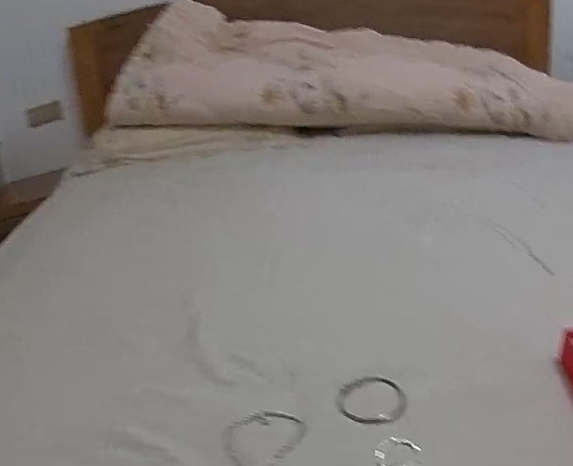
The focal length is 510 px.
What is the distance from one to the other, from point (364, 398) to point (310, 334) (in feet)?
0.455

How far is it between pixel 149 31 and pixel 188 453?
155.8 cm

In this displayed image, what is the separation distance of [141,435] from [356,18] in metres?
1.670

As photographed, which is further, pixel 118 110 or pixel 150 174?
pixel 118 110

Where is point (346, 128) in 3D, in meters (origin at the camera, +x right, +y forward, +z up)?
(0.175, 1.543, 0.329)

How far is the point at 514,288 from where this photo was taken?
674 mm

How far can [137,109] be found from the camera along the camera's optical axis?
153.6 centimetres

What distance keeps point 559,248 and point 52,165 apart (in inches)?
77.94

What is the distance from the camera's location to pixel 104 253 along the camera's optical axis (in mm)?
962

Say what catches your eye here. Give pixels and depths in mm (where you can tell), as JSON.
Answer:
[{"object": "small open ring", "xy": [397, 456]}, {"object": "chain", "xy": [263, 459]}, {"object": "folded quilt", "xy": [349, 79], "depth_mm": 1470}, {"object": "silver bangle", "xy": [370, 401]}]

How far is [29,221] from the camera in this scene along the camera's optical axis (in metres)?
1.274

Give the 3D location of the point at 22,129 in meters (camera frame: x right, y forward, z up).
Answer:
(-1.144, 1.970, 0.503)

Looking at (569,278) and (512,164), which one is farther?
(512,164)

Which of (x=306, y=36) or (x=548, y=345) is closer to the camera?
(x=548, y=345)

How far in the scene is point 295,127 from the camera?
1564 mm

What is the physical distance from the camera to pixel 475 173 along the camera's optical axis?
1161 millimetres

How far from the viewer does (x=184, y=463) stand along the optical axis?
1.486 feet

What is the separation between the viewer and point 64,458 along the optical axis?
47.3 centimetres
